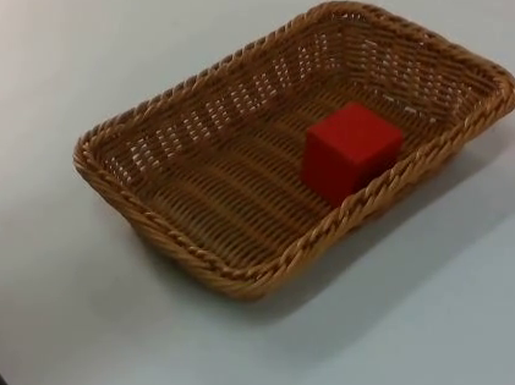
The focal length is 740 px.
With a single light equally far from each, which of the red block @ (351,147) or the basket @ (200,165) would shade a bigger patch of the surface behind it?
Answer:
The basket.
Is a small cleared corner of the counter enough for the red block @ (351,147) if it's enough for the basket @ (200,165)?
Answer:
Yes.
